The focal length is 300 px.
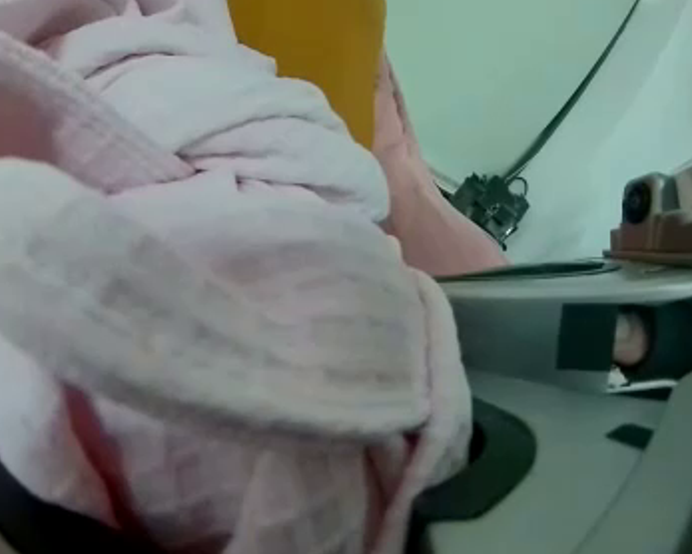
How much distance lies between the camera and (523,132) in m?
1.275

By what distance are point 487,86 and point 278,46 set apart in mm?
1156

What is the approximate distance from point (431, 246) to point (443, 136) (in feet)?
3.486

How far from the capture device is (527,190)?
4.713 ft

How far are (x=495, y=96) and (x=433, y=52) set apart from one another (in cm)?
37.2

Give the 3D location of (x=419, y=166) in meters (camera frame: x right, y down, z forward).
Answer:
(0.088, -0.123, 0.335)

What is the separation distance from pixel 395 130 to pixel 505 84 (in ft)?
3.495

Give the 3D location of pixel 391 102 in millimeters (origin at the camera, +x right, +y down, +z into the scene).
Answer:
(67, -216, 349)

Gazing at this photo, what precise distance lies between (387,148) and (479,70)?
3.180 feet

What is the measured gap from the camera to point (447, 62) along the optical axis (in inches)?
35.07

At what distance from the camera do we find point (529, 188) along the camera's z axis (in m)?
1.430

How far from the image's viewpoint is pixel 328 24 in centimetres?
22.4

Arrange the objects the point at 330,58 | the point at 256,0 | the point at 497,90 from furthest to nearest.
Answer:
the point at 497,90 > the point at 330,58 > the point at 256,0

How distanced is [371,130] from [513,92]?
1.176m

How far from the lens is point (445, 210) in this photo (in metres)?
0.297

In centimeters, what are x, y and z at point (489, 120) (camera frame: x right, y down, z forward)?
(62.9, -61.7, 115.3)

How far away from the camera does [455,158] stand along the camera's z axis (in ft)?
4.156

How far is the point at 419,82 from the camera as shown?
926 mm

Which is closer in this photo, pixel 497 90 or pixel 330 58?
pixel 330 58

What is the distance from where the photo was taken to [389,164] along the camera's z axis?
325mm

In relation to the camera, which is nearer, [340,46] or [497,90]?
[340,46]

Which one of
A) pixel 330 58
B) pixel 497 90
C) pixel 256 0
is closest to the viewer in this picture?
pixel 256 0
